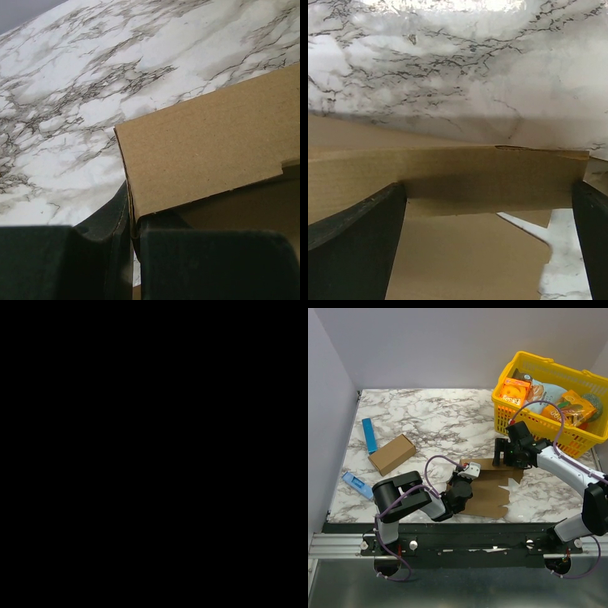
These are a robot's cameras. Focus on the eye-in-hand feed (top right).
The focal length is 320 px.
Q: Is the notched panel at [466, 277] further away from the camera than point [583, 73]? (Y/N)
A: Y
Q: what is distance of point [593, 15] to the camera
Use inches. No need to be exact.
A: 7 inches
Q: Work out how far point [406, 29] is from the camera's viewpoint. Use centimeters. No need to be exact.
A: 21 centimeters
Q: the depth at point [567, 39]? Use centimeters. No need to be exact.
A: 18 centimeters
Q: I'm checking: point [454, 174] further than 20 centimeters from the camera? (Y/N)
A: N
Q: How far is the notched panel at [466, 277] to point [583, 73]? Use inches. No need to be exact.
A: 7 inches
